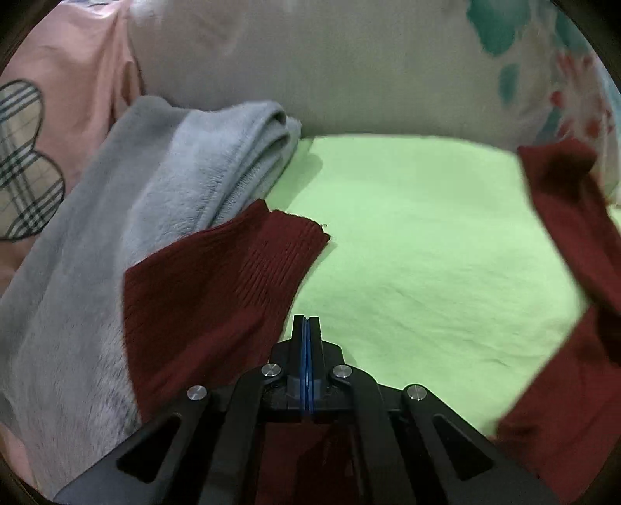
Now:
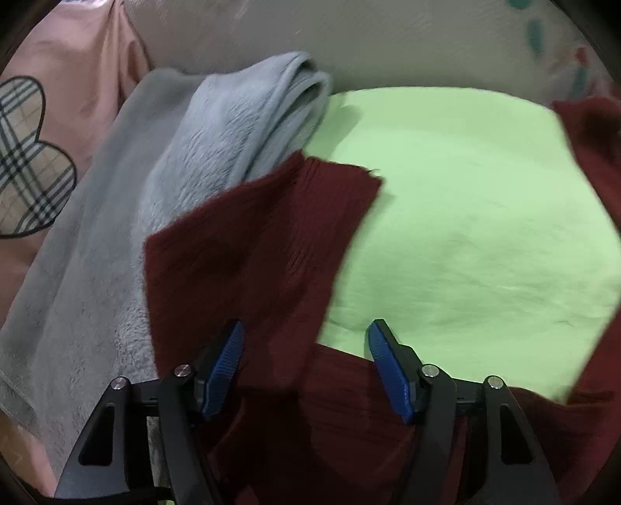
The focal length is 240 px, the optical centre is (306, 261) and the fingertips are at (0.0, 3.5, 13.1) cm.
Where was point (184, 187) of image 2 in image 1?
[160, 228]
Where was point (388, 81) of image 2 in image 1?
[355, 127]
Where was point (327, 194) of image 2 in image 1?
[281, 240]
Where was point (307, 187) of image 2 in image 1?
[265, 233]
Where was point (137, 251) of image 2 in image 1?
[118, 278]
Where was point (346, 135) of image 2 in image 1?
[305, 186]
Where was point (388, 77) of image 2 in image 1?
[355, 122]
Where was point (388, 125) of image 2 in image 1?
[344, 176]
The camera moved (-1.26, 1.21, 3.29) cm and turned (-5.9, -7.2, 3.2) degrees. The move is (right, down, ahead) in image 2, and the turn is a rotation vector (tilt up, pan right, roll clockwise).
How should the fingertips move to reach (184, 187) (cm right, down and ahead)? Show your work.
Same point in image 1: (160, 228)
Lens distortion: too large to triangulate
Depth ~ 15.4 cm
Right of the camera ~ -9.0 cm
Down from the camera ~ -5.5 cm
From the fingertips = (right, down, depth) - fingertips = (-9.0, -5.5, 15.4) - (0.0, 3.5, 13.1) = (-9.0, -9.0, 2.3) cm
Would closing now pinch that exact spot? no
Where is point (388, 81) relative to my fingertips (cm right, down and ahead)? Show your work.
Same point in image 1: (355, 127)
Lens distortion: too large to triangulate
Depth ~ 20.0 cm
Right of the camera ~ 9.1 cm
Down from the camera ~ -20.1 cm
From the fingertips = (right, down, depth) - fingertips = (9.1, -20.1, 20.0) - (0.0, 3.5, 13.1) = (9.1, -23.6, 6.9) cm
Would closing now pinch that exact spot? no
